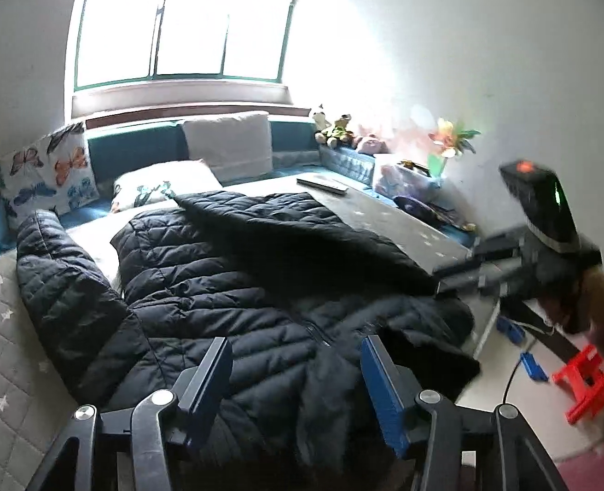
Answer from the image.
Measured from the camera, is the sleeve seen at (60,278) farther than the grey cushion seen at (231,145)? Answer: No.
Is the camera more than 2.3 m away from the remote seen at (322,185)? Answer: No.
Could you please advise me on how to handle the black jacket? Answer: Grip the fabric gently and move it slowly so that it doesn't snag or tear.
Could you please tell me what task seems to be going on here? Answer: Folding a jacket
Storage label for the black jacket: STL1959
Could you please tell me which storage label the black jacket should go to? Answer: The black jacket should go to the storage label STL1959.
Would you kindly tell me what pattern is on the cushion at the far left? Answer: Colourful butterflies
